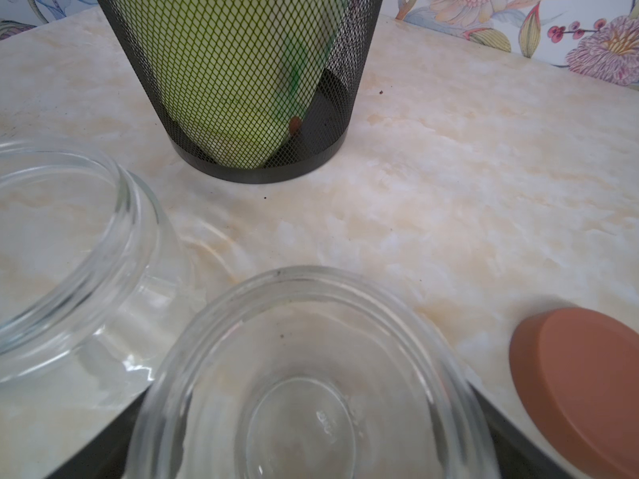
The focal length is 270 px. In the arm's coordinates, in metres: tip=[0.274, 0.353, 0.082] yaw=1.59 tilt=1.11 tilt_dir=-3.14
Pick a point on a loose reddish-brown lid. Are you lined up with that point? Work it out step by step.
Loose reddish-brown lid: pixel (606, 393)
Going straight down, the gripper lands at: (304, 404)
Error right in the image ≈ 0.163 m
Error up in the image ≈ 0.005 m
Image right, in the arm's axes = (cos(yaw), sin(yaw)) = (cos(1.59), sin(1.59)) = (-0.019, 1.000)
Image up, in the arm's axes = (-sin(yaw), cos(yaw)) = (-1.000, -0.019)
Move = error right * image right + error up * image up = 0.163 * (-0.019, 1.000) + 0.005 * (-1.000, -0.019) = (-0.008, 0.163) m
New position = tip + move = (0.274, 0.353) + (-0.008, 0.163) = (0.266, 0.516) m
Length of the move = sqrt((-0.008)^2 + 0.163^2) = 0.163 m
Lined up (within 0.02 m)? 0.163 >= 0.02, so no
